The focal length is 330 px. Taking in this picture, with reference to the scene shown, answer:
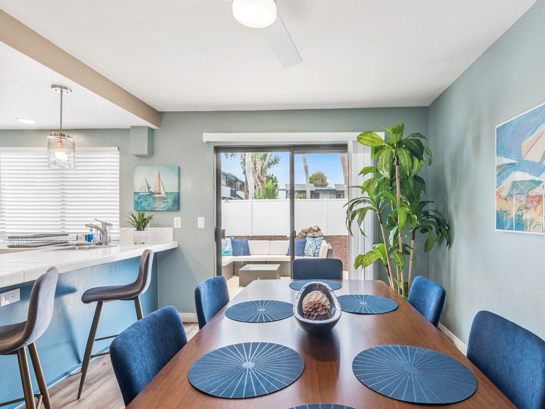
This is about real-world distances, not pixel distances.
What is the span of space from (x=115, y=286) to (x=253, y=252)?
63.1 inches

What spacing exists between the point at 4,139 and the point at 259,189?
300 cm

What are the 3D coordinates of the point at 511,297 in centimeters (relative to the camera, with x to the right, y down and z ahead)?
(153, 59, 193)

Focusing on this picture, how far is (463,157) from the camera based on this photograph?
2.65m

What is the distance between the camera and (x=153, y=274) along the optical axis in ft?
12.5

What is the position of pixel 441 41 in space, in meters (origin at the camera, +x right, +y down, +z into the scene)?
(1.15, -1.11, 2.20)

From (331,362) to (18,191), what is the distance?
4566 millimetres

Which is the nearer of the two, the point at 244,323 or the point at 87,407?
the point at 244,323

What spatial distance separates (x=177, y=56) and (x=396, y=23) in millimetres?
1546

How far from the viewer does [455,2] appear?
179cm

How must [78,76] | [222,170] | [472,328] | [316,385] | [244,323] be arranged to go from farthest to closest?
1. [222,170]
2. [78,76]
3. [244,323]
4. [472,328]
5. [316,385]

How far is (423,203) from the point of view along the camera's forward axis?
3.04 metres

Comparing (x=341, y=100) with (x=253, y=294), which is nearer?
(x=253, y=294)

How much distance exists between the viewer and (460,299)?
2.69m

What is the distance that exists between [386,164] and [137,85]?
236 centimetres

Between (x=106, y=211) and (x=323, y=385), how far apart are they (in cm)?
388

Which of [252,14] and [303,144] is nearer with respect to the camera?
[252,14]

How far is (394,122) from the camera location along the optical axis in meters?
3.55

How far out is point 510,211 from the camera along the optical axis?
1.94m

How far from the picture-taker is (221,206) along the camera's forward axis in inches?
156

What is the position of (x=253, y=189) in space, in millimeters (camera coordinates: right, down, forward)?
(-204, -168, 3951)

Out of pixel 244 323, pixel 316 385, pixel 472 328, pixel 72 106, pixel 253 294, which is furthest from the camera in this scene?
pixel 72 106

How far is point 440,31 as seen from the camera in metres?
2.08
